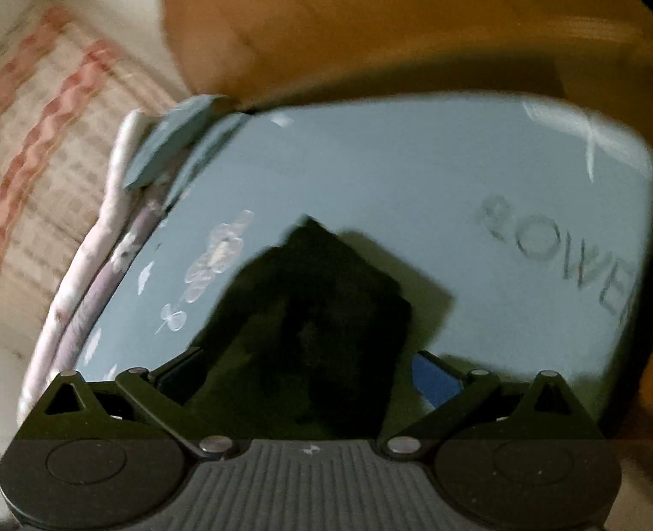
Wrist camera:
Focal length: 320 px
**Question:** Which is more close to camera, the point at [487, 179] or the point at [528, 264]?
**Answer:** point at [528, 264]

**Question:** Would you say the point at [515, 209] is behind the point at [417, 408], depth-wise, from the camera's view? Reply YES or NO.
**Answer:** YES

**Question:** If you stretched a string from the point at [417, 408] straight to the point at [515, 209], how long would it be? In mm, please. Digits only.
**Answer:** 122

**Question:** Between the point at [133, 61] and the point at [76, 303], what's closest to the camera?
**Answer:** point at [76, 303]

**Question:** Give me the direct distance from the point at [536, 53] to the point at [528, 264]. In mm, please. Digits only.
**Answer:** 161

